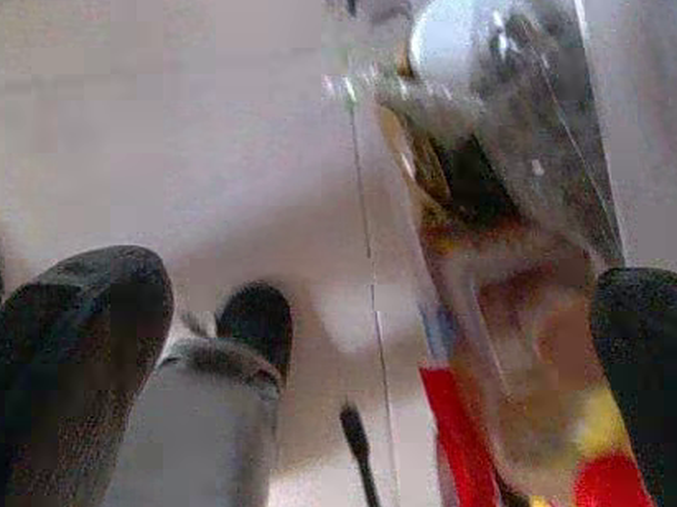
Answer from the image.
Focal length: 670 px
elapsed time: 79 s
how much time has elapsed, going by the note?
79 s

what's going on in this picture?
a blurry close-up shows dark gripper fingers around a pale surface, with a shiny see-through package that has red and yellow parts on the right.

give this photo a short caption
dark gripper fingers near shiny clear packaging

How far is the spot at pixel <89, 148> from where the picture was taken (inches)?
approximately 24.6 inches

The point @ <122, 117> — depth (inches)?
approximately 24.5 inches

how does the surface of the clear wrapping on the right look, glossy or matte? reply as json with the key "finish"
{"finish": "glossy"}

